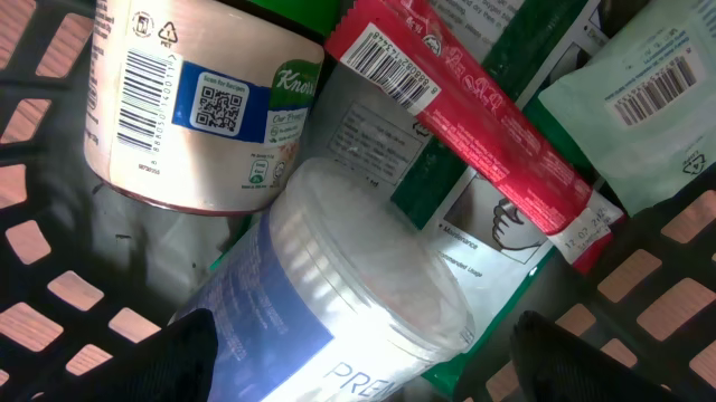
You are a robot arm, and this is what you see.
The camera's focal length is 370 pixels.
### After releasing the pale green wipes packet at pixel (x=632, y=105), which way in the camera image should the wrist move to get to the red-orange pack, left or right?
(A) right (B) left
(B) left

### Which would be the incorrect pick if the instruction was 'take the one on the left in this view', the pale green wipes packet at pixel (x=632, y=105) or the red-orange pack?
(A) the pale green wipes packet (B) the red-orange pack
(A) the pale green wipes packet

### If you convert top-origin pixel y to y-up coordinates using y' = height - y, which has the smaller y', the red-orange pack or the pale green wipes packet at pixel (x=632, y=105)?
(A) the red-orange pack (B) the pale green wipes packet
(B) the pale green wipes packet

